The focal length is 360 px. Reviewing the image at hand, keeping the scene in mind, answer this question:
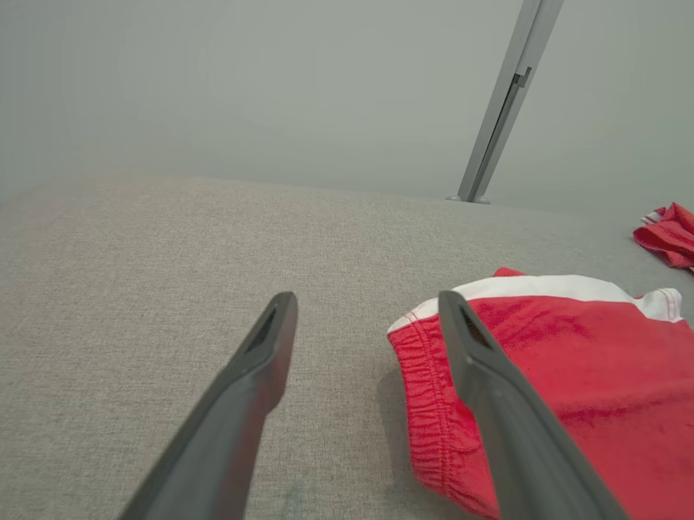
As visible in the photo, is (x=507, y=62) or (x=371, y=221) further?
(x=507, y=62)

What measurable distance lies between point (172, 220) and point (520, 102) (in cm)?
62.0

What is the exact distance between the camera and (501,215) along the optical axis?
1.417 ft

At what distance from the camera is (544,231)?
0.404 meters

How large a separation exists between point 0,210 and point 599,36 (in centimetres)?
86.3

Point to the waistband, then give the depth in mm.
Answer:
(425, 391), 157 mm

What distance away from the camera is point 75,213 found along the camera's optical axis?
13.73 inches

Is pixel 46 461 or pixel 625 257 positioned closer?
pixel 46 461

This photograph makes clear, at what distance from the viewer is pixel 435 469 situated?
0.476 ft

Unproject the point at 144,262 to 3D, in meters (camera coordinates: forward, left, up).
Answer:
(0.294, 0.159, -0.002)

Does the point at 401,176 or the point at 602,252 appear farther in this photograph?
the point at 401,176

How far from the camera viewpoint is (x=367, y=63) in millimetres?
576

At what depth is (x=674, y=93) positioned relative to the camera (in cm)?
61.7

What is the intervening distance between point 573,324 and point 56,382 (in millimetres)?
301

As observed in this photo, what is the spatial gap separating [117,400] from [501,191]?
2.481 ft

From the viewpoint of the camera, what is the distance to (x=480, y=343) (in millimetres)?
82

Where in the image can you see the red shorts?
(600,391)

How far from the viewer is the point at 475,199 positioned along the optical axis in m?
0.761

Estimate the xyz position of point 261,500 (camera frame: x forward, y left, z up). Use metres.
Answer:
(0.172, 0.040, -0.114)
